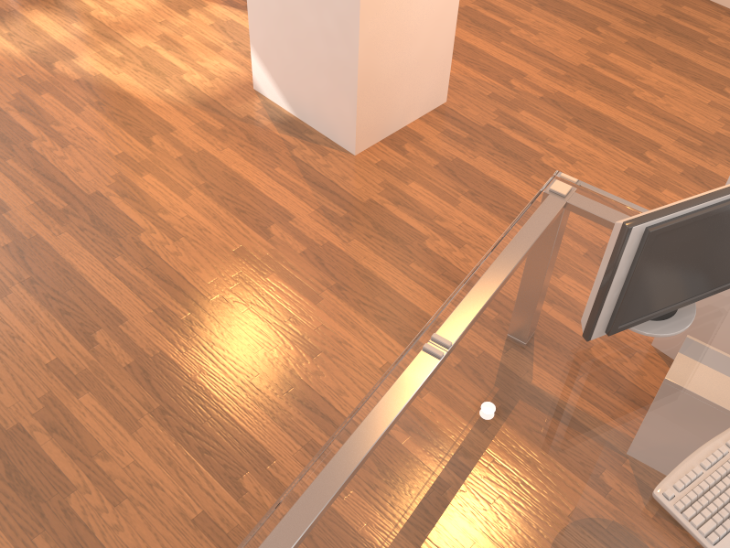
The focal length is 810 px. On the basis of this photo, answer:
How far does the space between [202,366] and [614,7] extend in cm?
334

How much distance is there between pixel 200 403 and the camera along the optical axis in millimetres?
2708

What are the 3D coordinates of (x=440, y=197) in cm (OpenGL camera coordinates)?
(32, 33, -347)

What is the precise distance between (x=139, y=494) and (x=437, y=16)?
2299mm

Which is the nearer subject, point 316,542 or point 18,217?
point 316,542

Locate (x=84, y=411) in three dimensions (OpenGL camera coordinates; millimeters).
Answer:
(-908, -445, -2676)

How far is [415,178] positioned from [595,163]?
0.85 meters

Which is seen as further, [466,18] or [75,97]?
[466,18]

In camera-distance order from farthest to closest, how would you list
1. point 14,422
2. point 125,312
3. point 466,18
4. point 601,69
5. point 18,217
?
1. point 466,18
2. point 601,69
3. point 18,217
4. point 125,312
5. point 14,422

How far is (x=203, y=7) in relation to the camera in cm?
449

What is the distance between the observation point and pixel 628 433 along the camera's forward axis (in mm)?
1799

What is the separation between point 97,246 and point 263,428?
1.08 meters

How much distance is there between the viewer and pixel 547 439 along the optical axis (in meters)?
1.78

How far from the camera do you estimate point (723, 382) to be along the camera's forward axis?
6.25ft

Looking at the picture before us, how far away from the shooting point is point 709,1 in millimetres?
4807

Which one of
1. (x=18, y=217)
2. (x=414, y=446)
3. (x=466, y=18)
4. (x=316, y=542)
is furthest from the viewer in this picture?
(x=466, y=18)

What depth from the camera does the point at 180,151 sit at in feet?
11.9

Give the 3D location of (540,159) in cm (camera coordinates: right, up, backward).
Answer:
(80, 52, -368)

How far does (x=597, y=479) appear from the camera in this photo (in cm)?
172

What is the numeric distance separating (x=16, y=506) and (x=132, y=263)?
3.34ft

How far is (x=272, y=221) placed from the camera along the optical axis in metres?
3.33

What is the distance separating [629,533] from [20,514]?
1748 millimetres
